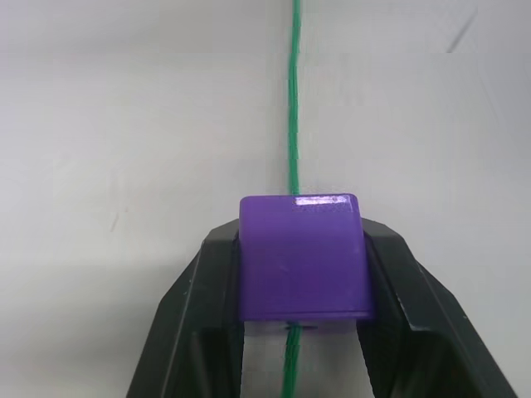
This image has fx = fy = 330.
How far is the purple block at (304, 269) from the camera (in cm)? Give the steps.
Real span ≈ 2.8 cm
Opposite edges: (303, 195), (306, 321)
Apparent span = √((306 - 303)² + (321 - 195)²) = 126 px
Distance from the camera = focal length × real span / apparent span = 330 × 2.8 / 126 = 7.3 cm
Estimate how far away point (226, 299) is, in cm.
6.3
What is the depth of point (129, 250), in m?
0.109
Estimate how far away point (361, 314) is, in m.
0.068
